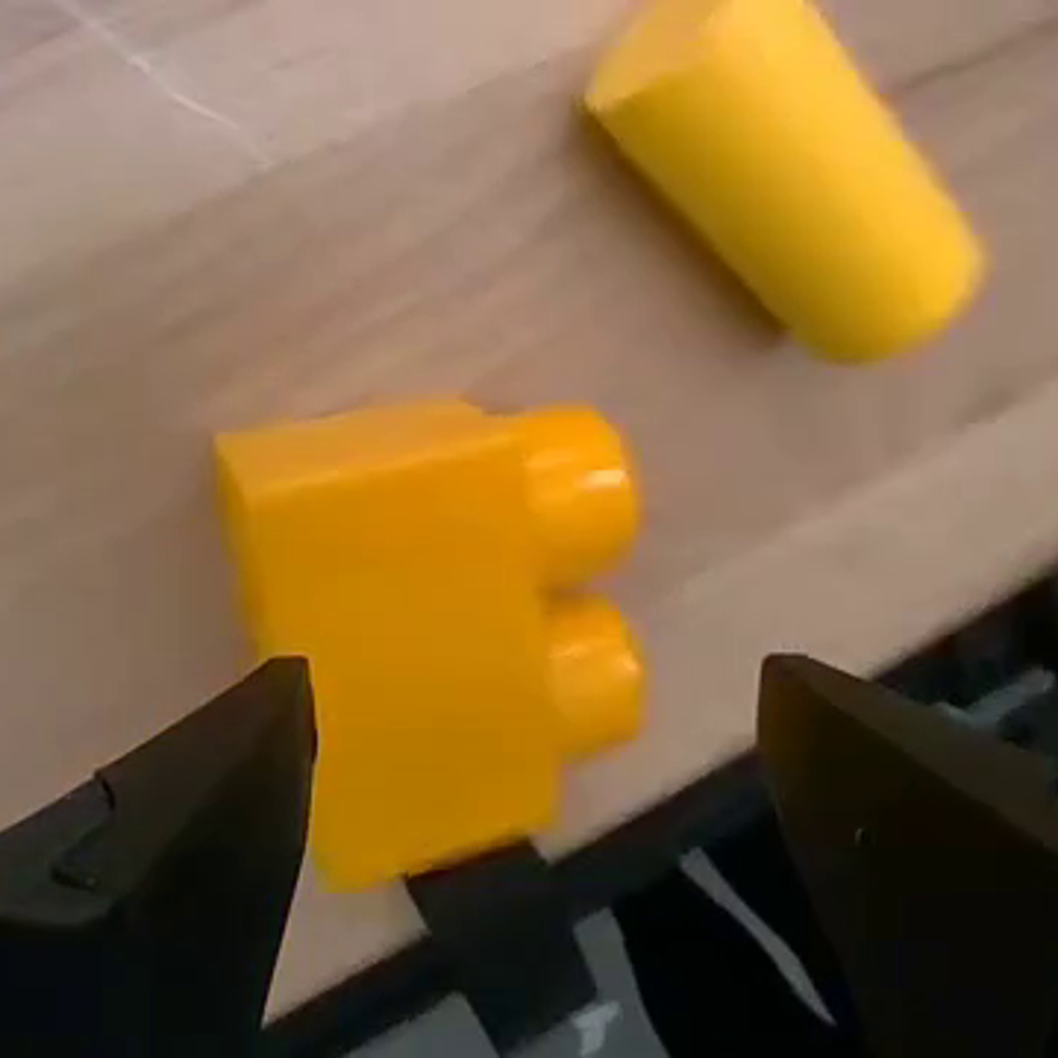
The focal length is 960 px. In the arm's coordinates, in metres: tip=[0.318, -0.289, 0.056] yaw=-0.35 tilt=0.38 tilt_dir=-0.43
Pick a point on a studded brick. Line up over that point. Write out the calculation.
Studded brick: at (427, 624)
Where the gripper would land: (459, 629)
Gap right in the picture ≈ -0.005 m
Gap up in the picture ≈ 0.001 m
Picture right, in the arm's axes = (cos(yaw), sin(yaw)) = (cos(-0.35), sin(-0.35)) = (0.939, -0.343)
Picture up, in the arm's axes = (-sin(yaw), cos(yaw)) = (0.343, 0.939)
Move = gap right × picture right + gap up × picture up = -0.005 × (0.939, -0.343) + 0.001 × (0.343, 0.939) = (-0.004, 0.003) m
Goal = tip + move = (0.318, -0.289) + (-0.004, 0.003) = (0.314, -0.286) m
Distance to move = √((-0.004)² + 0.003²) = 0.005 m
Already lined up (within 0.02 m)? 0.005 < 0.02, so yes
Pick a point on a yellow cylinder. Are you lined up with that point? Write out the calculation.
Yellow cylinder: at (786, 171)
Where the gripper would land: (459, 629)
Gap right in the picture ≈ 0.051 m
Gap up in the picture ≈ 0.057 m
Picture right, in the arm's axes = (cos(yaw), sin(yaw)) = (cos(-0.35), sin(-0.35)) = (0.939, -0.343)
Picture up, in the arm's axes = (-sin(yaw), cos(yaw)) = (0.343, 0.939)
Move = gap right × picture right + gap up × picture up = 0.051 × (0.939, -0.343) + 0.057 × (0.343, 0.939) = (0.067, 0.036) m
Goal = tip + move = (0.318, -0.289) + (0.067, 0.036) = (0.385, -0.253) m
Distance to move = √(0.067² + 0.036²) = 0.076 m
Lined up (within 0.02 m)? 0.076 ≥ 0.02, so no
